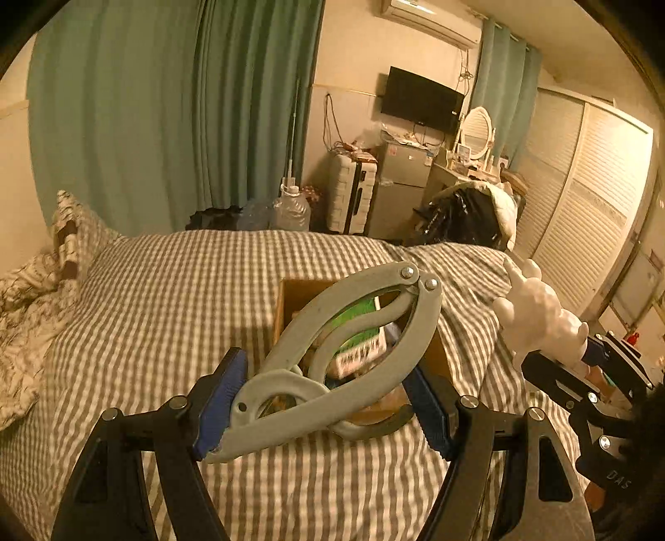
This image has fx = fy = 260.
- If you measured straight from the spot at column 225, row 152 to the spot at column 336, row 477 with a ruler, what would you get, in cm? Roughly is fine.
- 218 cm.
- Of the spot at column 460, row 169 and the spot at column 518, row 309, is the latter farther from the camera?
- No.
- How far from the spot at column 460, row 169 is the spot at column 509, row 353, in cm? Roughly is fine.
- 198 cm.
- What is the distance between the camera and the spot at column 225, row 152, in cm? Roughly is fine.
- 178 cm.
